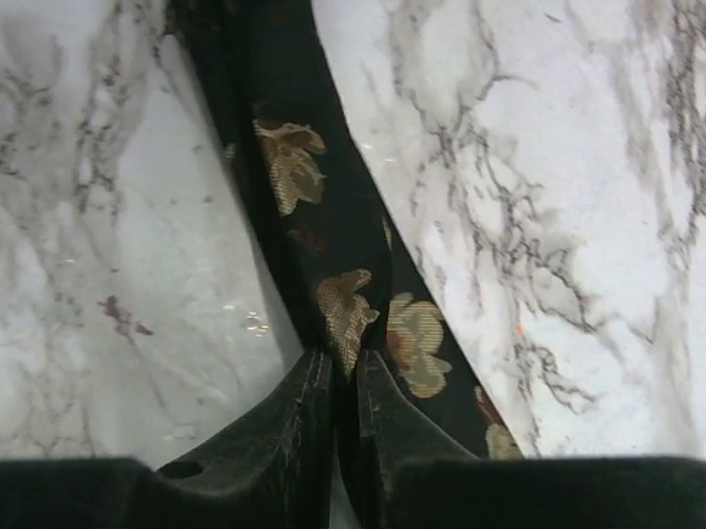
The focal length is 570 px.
Query: In this picture, how far from the camera is the fabric at [289, 158], in cm? No need to be exact. Just the number.
Result: 16
Query: In this picture, how far from the camera is pixel [354, 191], in cm? No need to be exact. Just the number.
Result: 16
Query: In this picture, how far from the camera is pixel [696, 420], in cm? No need to be exact. Just the number.
Result: 20
Query: In this picture, how far from the camera is pixel [84, 176], in cm? No need to be exact. Just the number.
Result: 15
Query: In this picture, how far from the camera is pixel [475, 419], in cm? No need to be exact. Just the number.
Result: 17
